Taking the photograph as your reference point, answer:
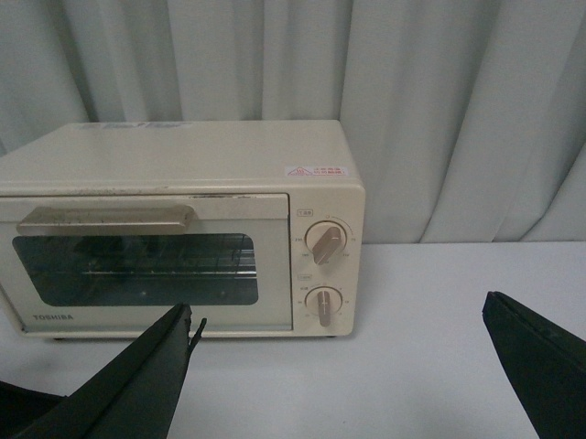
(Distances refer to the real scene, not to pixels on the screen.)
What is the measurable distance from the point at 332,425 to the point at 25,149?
0.420 metres

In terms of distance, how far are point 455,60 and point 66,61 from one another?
0.466 m

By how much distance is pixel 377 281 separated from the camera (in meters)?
0.510

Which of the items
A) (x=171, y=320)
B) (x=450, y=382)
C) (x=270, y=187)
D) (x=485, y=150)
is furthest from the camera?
(x=485, y=150)

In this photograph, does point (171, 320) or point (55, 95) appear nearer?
point (171, 320)

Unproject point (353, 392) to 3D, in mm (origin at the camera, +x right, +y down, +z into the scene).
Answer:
(60, 169, 362)

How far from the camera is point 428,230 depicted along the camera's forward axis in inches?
22.24

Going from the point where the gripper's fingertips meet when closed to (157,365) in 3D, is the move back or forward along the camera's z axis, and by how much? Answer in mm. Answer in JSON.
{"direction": "back", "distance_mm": 21}

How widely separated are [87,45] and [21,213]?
0.254 m

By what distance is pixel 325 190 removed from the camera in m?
0.296

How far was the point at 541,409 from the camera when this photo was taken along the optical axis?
0.267 feet

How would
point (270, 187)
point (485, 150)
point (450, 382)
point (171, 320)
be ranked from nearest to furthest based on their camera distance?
point (171, 320)
point (270, 187)
point (450, 382)
point (485, 150)

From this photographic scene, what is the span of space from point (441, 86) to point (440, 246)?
0.252 m

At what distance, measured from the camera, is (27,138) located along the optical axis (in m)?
0.469

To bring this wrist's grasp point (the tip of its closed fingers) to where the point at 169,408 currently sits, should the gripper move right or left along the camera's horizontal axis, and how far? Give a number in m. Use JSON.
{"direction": "left", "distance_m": 0.038}

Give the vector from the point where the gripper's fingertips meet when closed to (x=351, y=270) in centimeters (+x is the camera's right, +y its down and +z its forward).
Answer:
(4.5, 2.1, 23.9)

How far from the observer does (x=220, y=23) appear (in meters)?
0.397

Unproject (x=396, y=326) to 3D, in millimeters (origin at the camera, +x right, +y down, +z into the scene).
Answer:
(124, 124, 437)

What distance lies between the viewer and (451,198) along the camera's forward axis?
1.698 feet

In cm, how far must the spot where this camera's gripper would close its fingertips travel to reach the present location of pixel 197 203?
21.9

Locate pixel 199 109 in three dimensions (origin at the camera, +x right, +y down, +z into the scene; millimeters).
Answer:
(-119, -145, 458)

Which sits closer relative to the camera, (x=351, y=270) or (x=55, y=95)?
(x=351, y=270)

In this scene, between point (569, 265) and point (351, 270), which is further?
point (569, 265)

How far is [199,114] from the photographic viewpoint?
0.462 m

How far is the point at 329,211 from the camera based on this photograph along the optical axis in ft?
1.002

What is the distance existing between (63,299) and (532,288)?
1.887 feet

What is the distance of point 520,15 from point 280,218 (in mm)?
329
